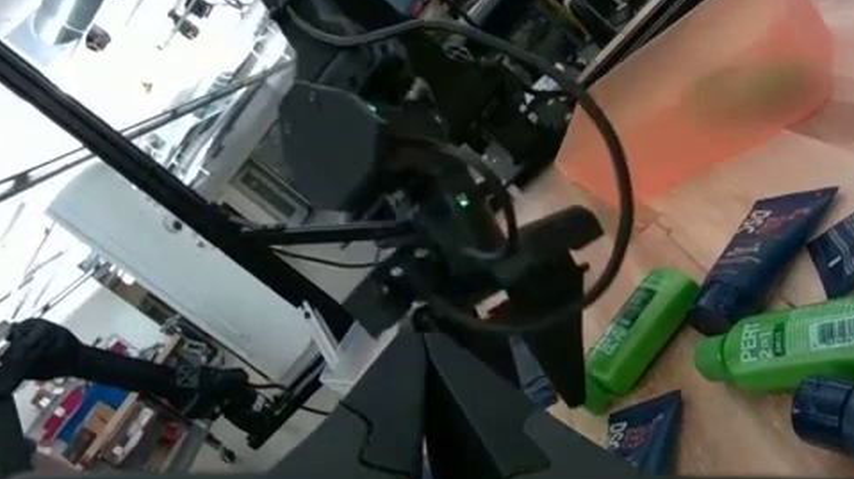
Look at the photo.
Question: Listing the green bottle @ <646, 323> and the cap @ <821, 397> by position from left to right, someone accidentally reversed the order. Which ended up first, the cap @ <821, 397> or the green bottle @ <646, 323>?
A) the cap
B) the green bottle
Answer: A

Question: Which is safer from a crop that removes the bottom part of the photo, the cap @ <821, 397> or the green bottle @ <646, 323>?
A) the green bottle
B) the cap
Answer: A

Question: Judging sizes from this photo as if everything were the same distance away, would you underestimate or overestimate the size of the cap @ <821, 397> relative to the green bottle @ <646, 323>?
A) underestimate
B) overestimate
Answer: B

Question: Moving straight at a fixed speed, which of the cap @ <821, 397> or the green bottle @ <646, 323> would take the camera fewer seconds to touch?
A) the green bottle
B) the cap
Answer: B

